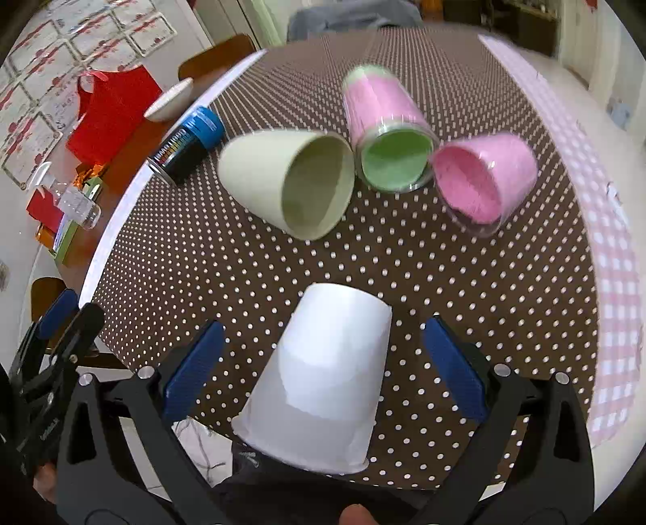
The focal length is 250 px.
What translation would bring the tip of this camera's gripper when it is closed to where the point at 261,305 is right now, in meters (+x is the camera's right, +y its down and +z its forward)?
(-0.049, 0.006, 0.055)

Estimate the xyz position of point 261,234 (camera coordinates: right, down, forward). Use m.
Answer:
(-0.055, -0.013, 0.216)

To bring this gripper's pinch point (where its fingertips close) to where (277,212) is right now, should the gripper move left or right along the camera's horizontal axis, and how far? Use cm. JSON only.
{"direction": "left", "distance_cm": 3.0}

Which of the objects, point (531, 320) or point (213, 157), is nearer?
point (531, 320)

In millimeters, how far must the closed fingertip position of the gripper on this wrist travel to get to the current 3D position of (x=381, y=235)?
85

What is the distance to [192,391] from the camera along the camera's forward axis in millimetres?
74

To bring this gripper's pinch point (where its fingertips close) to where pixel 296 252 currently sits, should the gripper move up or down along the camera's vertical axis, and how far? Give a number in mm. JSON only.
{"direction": "up", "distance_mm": 35}

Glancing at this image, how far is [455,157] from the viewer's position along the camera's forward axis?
0.472 ft

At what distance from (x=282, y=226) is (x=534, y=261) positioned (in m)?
0.190

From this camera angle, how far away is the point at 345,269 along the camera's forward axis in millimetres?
181

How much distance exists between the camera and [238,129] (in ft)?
1.079

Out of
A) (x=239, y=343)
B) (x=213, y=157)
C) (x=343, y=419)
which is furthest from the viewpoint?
(x=213, y=157)

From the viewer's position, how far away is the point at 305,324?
114mm

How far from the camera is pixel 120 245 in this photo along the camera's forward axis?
293 mm

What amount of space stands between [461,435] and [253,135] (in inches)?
10.22

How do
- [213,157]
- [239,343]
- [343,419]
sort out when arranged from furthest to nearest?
[213,157], [239,343], [343,419]

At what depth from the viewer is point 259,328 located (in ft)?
0.578

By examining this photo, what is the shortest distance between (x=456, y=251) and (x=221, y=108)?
1.530 ft

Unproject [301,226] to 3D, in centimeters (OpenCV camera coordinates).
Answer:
(-1.6, -1.7, 18.5)

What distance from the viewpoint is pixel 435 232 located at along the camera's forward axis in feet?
0.573

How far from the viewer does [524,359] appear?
11.2 centimetres

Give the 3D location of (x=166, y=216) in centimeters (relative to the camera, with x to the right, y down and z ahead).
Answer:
(-20.8, -4.4, 28.0)

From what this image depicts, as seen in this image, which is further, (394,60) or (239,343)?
(394,60)

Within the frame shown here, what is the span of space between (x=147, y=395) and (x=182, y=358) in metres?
0.024

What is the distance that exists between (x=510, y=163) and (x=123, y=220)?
0.504 m

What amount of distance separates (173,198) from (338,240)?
0.820 feet
